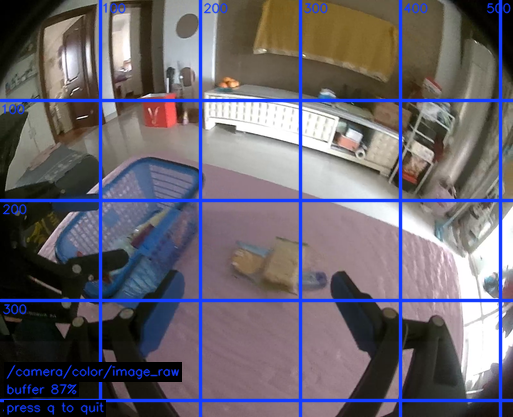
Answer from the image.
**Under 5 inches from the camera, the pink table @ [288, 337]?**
No.

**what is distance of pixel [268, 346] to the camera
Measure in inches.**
10 inches.

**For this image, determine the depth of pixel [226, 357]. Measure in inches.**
9 inches.

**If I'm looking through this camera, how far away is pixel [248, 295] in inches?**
12 inches.

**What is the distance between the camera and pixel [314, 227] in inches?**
16 inches.

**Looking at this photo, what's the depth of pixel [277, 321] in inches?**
11 inches.

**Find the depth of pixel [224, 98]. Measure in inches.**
54 inches.

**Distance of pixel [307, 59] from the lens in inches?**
46 inches.

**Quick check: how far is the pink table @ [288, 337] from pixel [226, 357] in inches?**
4 inches.

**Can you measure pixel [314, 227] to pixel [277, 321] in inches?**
8 inches.

